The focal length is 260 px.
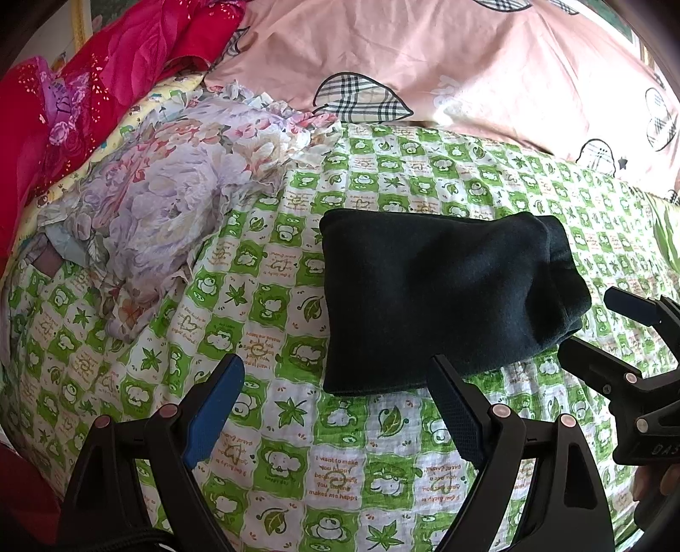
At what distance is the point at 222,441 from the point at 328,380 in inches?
4.19

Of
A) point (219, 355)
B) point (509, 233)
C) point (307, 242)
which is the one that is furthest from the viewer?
point (307, 242)

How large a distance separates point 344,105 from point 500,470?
49.8cm

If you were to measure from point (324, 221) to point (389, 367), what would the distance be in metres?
0.14

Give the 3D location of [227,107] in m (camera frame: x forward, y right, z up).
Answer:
(0.330, -0.176, 0.293)

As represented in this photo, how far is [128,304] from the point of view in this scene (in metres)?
0.23

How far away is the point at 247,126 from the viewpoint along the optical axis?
1.087 feet

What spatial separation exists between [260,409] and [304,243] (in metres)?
0.18

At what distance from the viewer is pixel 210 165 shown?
28.4 cm

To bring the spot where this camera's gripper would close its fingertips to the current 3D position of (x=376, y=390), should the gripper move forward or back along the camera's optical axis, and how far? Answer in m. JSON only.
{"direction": "forward", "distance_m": 0.023}

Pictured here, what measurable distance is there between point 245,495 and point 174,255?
9.68 inches

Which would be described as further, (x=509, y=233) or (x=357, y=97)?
(x=357, y=97)

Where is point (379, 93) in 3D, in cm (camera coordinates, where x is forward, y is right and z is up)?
(35.6, 7.8, 32.8)

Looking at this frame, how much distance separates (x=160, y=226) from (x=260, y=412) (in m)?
0.22

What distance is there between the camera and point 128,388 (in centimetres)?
17.1

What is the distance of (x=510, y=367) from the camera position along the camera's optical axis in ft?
0.63

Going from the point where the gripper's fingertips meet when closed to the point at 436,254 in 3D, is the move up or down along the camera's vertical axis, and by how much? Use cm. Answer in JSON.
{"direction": "up", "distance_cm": 6.0}

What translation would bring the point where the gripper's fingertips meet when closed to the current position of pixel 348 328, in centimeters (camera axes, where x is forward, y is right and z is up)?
(4.1, 1.0, 0.6)

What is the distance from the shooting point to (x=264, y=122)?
0.35 metres

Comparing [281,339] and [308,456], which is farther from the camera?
[281,339]

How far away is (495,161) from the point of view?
32.4 cm

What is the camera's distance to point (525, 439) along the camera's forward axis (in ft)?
0.17

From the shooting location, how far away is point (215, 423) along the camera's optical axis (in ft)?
0.26

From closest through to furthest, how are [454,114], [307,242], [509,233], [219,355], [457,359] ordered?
[457,359], [509,233], [219,355], [307,242], [454,114]

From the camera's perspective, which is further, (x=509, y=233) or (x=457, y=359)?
(x=509, y=233)

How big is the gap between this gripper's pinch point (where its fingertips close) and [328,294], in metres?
0.07

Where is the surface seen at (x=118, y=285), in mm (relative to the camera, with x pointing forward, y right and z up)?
(235, -258, 0)
